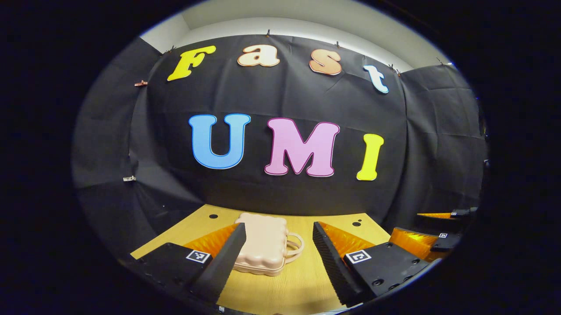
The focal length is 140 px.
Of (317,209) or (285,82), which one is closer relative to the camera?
(285,82)

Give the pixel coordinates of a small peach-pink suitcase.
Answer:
(263, 243)

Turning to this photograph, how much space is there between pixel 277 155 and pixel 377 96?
2.395 ft

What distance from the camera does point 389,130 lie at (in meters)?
0.639

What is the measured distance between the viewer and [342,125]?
2.130ft

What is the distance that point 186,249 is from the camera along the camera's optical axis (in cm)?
6.2

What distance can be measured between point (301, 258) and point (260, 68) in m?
1.033

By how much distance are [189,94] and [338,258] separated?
930 mm

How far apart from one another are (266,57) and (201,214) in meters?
1.101

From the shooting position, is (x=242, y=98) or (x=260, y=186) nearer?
(x=242, y=98)

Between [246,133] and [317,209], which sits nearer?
[246,133]

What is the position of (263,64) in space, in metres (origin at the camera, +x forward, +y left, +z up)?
(0.581, 0.085, 0.585)

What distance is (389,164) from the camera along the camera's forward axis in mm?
679

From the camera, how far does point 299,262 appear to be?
41.0 centimetres

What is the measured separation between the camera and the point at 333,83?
1.986 feet

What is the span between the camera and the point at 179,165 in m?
0.703

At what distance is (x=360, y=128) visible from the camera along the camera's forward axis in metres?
0.650

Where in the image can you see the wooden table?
(302, 280)

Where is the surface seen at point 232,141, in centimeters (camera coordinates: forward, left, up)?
(66.3, 22.9, 11.3)
